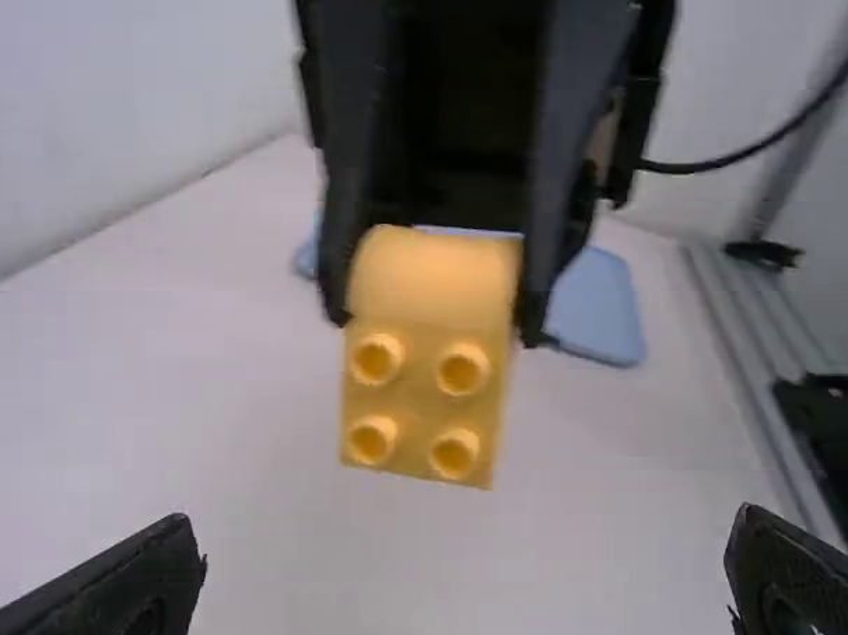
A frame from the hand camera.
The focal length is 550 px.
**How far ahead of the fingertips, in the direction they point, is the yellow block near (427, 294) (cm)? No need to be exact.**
2 centimeters

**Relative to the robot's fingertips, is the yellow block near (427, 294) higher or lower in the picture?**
higher

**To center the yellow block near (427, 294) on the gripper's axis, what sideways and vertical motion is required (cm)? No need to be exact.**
1 centimeter to the left, then 4 centimeters up

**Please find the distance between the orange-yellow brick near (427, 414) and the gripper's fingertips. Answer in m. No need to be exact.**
0.02 meters

